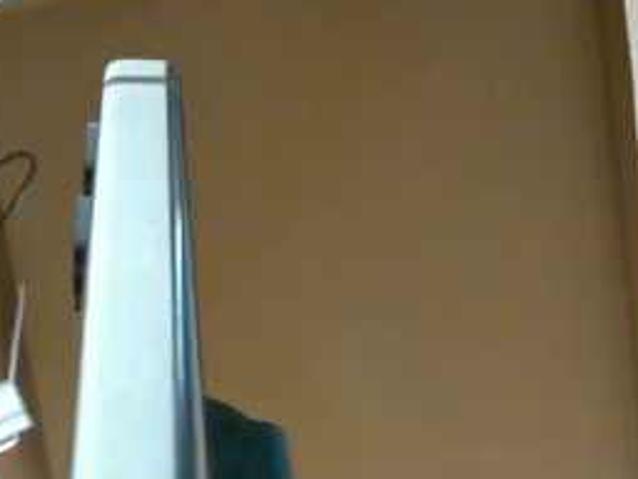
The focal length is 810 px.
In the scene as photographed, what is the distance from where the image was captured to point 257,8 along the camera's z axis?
104.5 centimetres

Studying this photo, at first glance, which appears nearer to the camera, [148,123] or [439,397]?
[148,123]

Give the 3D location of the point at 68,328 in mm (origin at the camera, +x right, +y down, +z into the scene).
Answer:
(-339, 120, 1058)

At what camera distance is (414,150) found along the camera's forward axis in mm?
1063

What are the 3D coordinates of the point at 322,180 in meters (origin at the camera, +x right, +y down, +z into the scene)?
(0.000, -0.074, 1.058)

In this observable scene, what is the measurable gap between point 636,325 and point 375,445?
347mm

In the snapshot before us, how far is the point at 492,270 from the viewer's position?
3.527 ft

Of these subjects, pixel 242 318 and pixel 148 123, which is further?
pixel 242 318

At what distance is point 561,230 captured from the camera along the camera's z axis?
1078 mm

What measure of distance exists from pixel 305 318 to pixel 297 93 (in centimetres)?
28.7

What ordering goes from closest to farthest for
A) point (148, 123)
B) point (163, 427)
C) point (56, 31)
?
1. point (163, 427)
2. point (148, 123)
3. point (56, 31)

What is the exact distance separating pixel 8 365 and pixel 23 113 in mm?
337

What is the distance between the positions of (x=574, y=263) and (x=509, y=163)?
5.76 inches

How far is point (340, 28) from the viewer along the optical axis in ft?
3.449

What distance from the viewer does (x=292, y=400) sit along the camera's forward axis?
42.19 inches

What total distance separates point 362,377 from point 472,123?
34.6 centimetres

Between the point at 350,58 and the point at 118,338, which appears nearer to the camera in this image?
the point at 118,338

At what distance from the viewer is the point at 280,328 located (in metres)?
1.064

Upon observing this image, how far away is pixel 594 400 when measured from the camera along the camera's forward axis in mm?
1093

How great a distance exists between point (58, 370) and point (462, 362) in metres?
0.530

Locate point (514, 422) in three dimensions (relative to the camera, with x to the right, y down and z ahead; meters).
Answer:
(0.240, 0.233, 1.089)

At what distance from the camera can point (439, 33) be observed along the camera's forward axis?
1061 millimetres

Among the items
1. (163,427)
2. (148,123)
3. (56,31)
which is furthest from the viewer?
(56,31)
